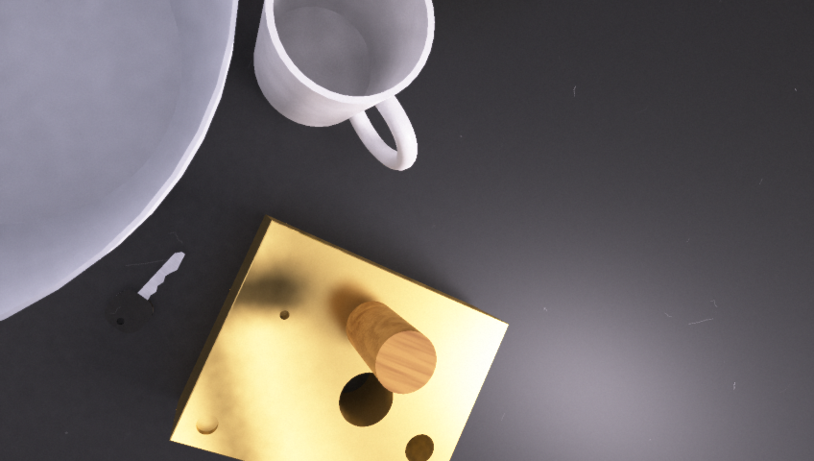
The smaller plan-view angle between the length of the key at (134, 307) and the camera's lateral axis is 47 degrees.
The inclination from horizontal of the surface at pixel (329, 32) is 0 degrees.
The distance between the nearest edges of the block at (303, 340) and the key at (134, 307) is 3 centimetres.
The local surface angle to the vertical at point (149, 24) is 90 degrees.
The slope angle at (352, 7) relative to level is 90 degrees.
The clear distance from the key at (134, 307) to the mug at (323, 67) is 10 centimetres.
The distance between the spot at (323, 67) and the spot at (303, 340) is 16 centimetres.
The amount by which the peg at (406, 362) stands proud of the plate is 6 centimetres.
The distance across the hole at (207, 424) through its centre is 1 centimetre.
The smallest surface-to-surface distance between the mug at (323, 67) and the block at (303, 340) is 5 centimetres.
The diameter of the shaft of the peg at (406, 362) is 3 centimetres.
